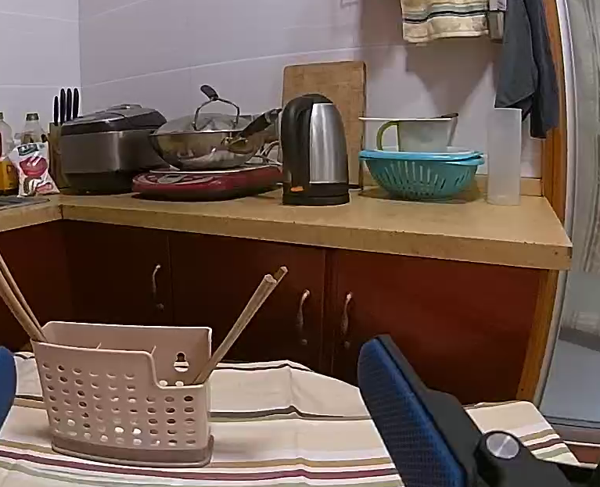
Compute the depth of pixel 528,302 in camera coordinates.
0.704 metres
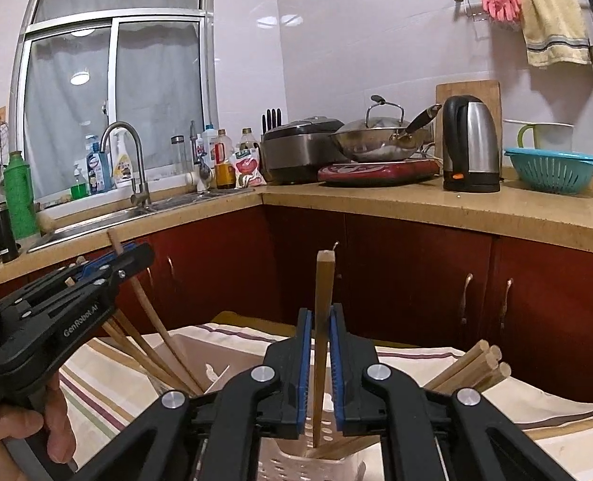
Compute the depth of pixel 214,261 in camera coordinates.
0.877 metres
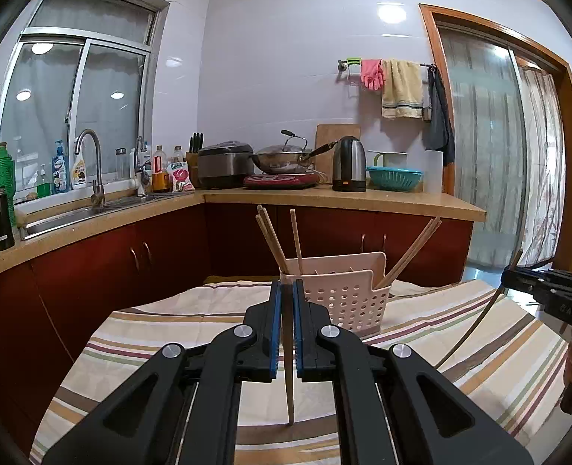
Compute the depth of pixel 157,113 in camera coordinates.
1.205 metres
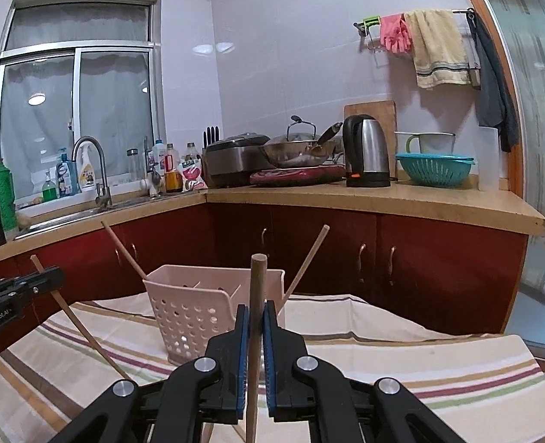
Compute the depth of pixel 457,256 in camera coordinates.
0.477 metres
